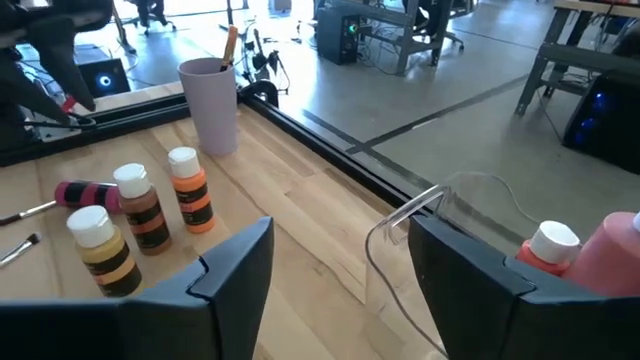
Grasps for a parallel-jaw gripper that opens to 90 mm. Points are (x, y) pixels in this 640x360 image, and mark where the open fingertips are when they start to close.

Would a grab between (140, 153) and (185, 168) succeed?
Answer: No

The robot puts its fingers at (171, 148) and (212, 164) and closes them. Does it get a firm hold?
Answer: No

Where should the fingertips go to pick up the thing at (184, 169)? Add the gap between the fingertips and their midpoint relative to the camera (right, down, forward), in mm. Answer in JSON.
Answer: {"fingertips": [[161, 185], [214, 173]], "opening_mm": 54, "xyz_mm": [-137, 3, 343]}

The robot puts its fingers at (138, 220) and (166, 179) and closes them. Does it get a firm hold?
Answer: No

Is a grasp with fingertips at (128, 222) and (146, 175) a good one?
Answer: Yes

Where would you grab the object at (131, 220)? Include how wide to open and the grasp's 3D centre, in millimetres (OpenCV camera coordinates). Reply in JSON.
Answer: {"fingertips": [[108, 208], [167, 188]], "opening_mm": 54, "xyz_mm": [-176, 21, 316]}

